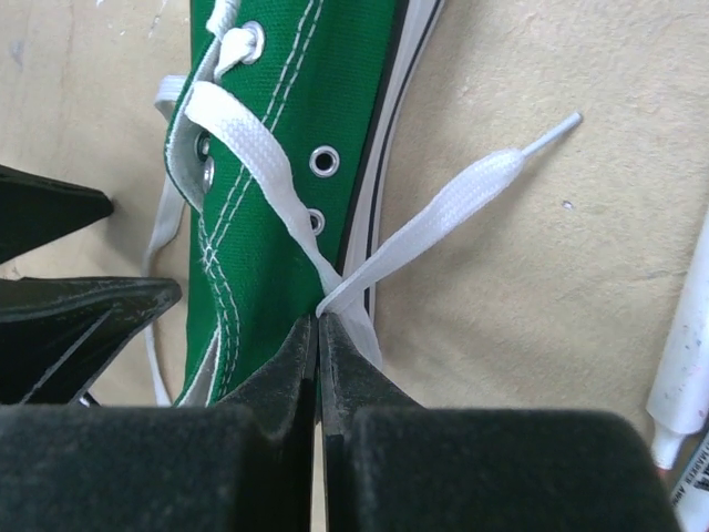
[request] i need the depth for the shoe seen at (x=288, y=89)
[reply] The depth is 12.3 centimetres.
[request] How far is pixel (x=530, y=57) from me, looking through this camera?
[reply] The camera is 13.5 centimetres from pixel (x=530, y=57).
[request] I'm trying to figure out if pixel (x=459, y=274) or pixel (x=706, y=99) is closer to the camera. Which?
[reply] Closer: pixel (x=706, y=99)
[request] Estimate the distance that separates pixel (x=530, y=57) and the shoe seen at (x=288, y=89).
[reply] I'd say 6.7 centimetres.
